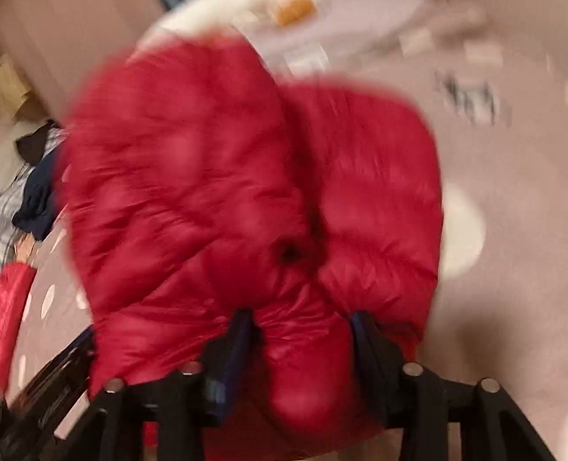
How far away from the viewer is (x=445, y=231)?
15.0 centimetres

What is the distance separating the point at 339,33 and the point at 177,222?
0.431m

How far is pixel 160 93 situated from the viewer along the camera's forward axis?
125mm

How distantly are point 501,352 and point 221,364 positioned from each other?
0.140 m

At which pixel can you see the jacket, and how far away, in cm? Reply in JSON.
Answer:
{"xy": [216, 175], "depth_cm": 11.3}

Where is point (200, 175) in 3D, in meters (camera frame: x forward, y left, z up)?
(0.113, 0.037, 0.025)

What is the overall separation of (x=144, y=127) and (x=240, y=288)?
3.87 inches

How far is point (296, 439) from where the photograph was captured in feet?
0.244

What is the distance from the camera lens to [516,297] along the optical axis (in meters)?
0.108

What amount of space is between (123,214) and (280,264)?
7.6 cm

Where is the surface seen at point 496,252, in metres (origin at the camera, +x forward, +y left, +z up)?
(0.128, -0.132, -0.011)

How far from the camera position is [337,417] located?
75 mm

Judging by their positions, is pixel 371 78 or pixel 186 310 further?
pixel 371 78

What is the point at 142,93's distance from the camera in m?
0.124

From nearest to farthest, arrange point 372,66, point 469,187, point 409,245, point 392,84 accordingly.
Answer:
point 409,245 < point 469,187 < point 392,84 < point 372,66

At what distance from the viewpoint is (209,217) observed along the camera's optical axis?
107mm

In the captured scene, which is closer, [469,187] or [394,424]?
[394,424]

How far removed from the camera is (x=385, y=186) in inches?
5.52
